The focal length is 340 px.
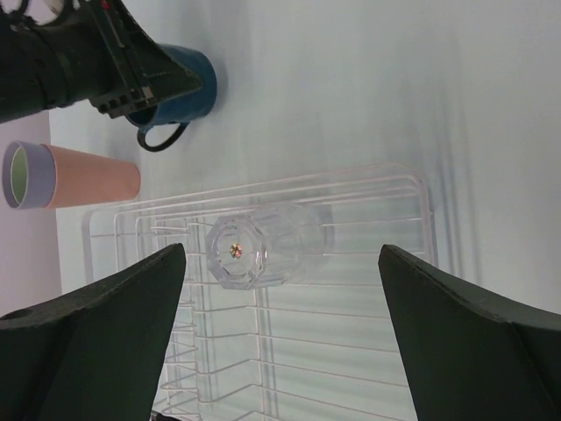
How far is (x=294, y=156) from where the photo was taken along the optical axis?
38.2 cm

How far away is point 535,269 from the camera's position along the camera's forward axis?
262mm

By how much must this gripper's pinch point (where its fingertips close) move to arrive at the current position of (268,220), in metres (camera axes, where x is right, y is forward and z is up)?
(-0.013, 0.149, 0.010)

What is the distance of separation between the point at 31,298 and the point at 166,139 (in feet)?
1.67

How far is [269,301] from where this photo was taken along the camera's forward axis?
0.41 meters

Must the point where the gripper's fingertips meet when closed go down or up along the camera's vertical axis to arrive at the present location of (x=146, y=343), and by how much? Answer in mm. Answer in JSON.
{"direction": "down", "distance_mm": 25}

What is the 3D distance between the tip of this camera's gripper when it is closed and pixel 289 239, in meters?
0.16

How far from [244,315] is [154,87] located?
278 millimetres

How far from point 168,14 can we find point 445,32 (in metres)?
0.39

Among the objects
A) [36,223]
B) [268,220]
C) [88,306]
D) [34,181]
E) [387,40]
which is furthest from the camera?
[36,223]

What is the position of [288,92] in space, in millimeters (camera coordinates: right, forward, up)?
(5, 384, 135)

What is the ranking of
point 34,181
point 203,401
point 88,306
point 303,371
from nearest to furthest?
point 88,306, point 303,371, point 34,181, point 203,401

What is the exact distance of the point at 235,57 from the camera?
42.7 cm

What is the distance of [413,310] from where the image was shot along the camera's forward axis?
0.356 feet

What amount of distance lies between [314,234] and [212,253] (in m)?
0.10

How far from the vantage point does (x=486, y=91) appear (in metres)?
0.28

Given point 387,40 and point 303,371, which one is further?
point 303,371

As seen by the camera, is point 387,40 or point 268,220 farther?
point 387,40

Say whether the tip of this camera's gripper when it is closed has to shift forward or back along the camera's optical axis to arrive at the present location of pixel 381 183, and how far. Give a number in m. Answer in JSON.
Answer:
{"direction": "forward", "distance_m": 0.180}

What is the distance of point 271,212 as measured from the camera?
0.32 metres

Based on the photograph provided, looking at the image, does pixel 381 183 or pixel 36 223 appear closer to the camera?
pixel 381 183

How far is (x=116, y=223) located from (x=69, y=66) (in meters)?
0.36

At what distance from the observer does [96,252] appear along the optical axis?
0.62m

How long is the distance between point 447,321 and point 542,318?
0.068ft

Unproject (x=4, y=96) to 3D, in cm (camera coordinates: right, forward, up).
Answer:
(-19.1, 23.1, 7.9)

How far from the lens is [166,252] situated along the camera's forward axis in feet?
0.43

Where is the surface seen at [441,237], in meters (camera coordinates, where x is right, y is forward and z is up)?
(0.138, 0.300, -0.022)
